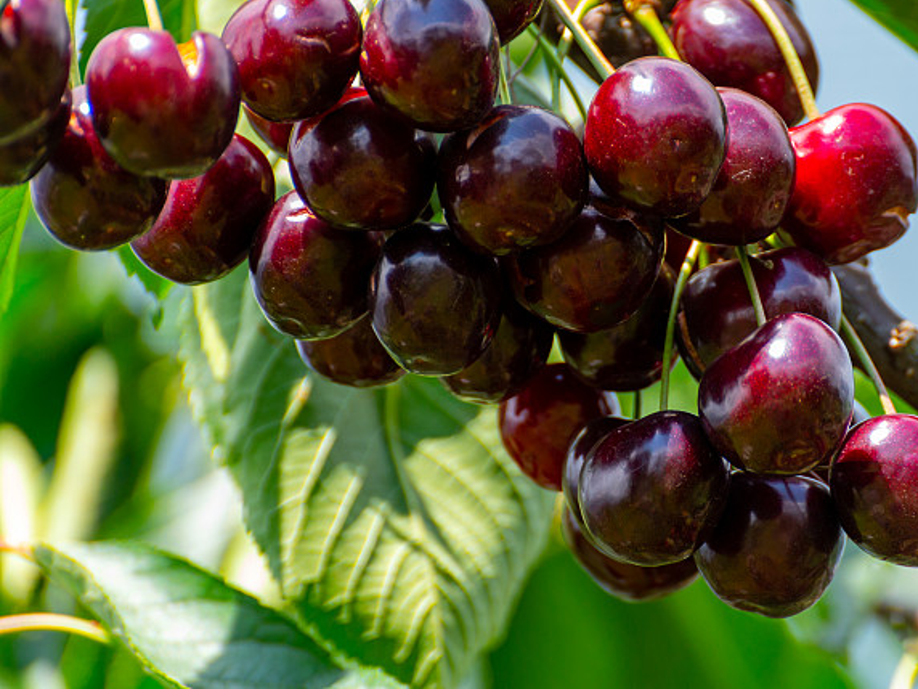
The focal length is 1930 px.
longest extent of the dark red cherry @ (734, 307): 2.5 centimetres.
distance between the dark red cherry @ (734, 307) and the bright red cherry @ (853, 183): 2.9 centimetres.
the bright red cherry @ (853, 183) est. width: 2.6 centimetres.
